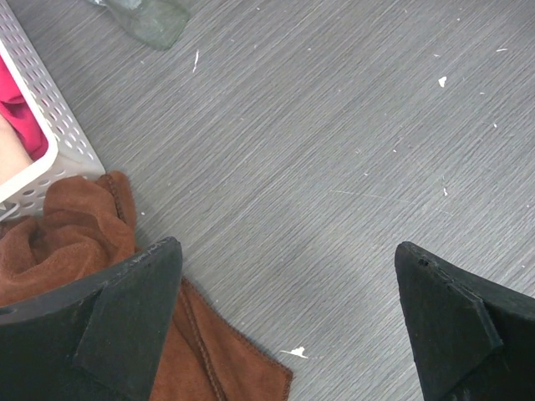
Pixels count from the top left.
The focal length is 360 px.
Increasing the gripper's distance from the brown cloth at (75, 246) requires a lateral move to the right.
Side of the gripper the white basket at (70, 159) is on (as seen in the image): left
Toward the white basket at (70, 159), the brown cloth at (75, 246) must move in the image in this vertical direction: up.
